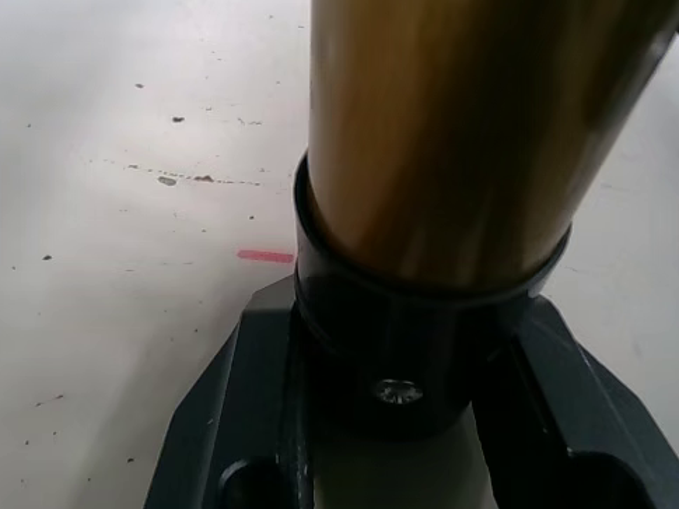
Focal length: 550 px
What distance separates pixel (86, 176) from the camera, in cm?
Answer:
12.1 centimeters
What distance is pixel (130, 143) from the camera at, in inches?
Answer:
5.1 inches
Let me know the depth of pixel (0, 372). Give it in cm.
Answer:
9.1 centimeters
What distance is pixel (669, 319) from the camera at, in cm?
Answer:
10.9 centimeters
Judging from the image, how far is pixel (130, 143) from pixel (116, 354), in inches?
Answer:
2.2 inches
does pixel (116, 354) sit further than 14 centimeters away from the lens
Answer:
nope
